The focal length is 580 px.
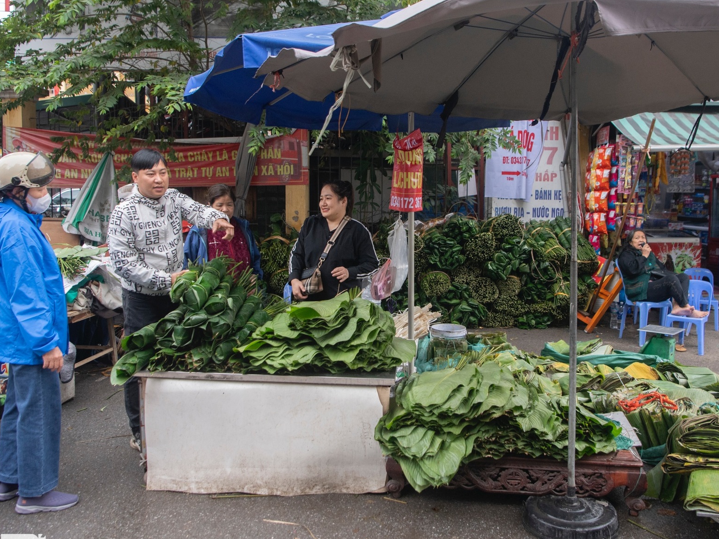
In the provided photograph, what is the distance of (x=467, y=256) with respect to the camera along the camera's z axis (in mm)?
7188

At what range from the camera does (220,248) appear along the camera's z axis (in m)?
4.71

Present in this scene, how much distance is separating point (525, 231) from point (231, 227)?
15.5 ft

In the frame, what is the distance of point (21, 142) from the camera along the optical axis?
737cm

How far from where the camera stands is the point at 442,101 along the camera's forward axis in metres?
3.83

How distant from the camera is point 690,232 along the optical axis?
9.38 meters

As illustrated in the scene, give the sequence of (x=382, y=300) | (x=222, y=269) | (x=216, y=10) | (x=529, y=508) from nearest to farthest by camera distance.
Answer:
(x=529, y=508), (x=222, y=269), (x=382, y=300), (x=216, y=10)

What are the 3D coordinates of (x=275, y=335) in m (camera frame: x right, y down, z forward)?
(-0.48, 0.37, 3.29)

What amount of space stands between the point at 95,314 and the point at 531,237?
16.6 feet

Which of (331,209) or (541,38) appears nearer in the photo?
(541,38)

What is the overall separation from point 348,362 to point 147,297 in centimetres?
140

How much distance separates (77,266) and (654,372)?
489 centimetres

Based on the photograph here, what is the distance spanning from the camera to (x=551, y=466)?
2.99 m

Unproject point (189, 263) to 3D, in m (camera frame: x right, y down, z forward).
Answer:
(-1.15, -0.04, 3.94)

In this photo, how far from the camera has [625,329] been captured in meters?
7.25

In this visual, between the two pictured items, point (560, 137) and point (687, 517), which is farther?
point (560, 137)

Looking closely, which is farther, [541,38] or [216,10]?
[216,10]

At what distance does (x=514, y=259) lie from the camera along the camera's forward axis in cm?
713

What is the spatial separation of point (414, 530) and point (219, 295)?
165cm

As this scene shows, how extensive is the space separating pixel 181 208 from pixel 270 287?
316 cm

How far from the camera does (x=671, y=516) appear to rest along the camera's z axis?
9.89ft

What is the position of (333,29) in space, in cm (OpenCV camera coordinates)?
(-16, -147, 356)

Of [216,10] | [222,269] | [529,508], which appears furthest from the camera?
[216,10]
